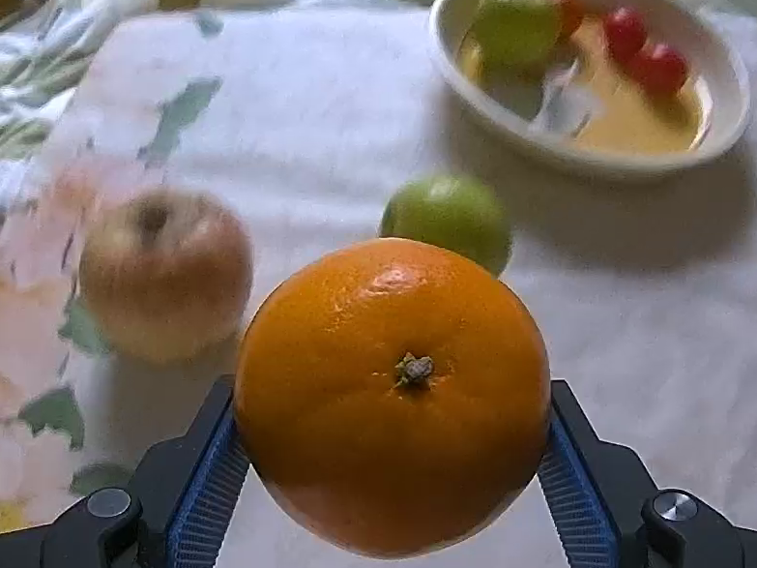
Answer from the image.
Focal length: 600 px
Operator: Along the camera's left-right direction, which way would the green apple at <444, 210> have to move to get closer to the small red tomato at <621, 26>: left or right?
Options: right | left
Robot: right
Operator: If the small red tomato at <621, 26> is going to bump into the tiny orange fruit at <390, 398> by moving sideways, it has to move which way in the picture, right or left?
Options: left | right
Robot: left
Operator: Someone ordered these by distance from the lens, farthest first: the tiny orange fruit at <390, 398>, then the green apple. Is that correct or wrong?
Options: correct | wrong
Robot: wrong
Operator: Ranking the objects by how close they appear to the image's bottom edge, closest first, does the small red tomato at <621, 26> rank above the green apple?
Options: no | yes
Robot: no
